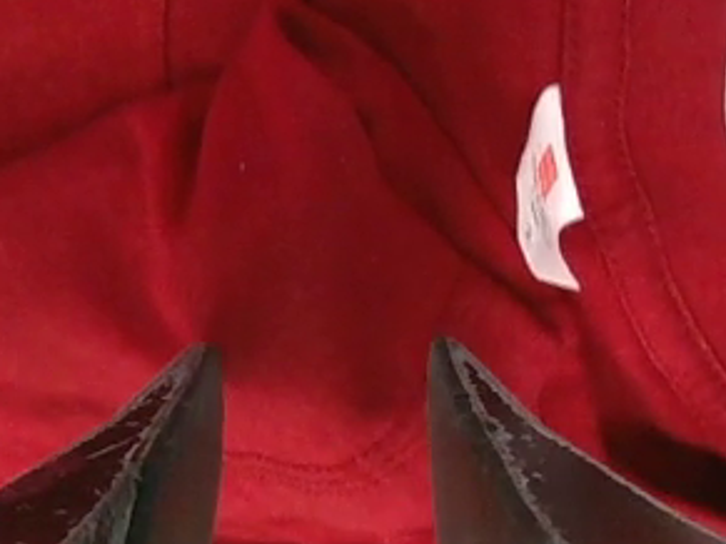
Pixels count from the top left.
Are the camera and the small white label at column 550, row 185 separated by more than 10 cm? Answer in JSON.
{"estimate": true}
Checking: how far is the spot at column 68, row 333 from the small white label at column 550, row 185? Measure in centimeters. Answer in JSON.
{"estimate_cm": 9.3}
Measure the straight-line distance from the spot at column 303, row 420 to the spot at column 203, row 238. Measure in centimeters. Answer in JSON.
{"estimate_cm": 3.6}
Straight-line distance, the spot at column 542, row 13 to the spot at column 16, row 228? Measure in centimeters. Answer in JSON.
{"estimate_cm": 9.9}
